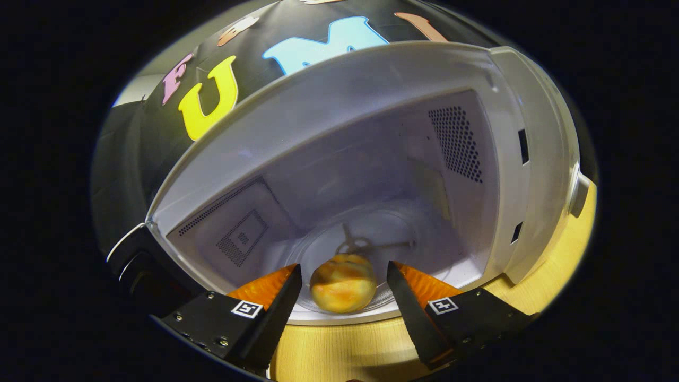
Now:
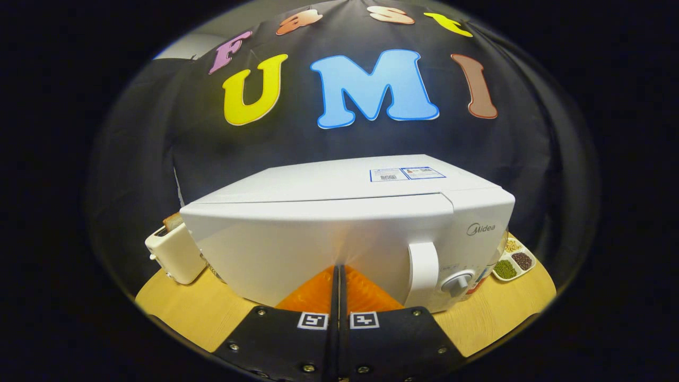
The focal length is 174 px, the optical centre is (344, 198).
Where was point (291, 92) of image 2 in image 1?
[249, 85]
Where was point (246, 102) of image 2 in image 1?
[206, 112]
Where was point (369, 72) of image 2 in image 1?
[324, 41]
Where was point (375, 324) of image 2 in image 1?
on the gripper
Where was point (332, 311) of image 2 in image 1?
on the gripper
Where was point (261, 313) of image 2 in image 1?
on the gripper
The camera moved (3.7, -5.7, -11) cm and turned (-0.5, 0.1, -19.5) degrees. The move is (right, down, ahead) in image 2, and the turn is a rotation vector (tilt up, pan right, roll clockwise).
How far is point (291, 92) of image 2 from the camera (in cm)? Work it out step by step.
Same point in image 1: (249, 85)
Lens distortion: too large to triangulate
Estimated depth ≈ 44.2 cm
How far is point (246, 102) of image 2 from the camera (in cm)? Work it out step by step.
Same point in image 1: (206, 112)
Lens distortion: too large to triangulate
Estimated depth ≈ 46.8 cm
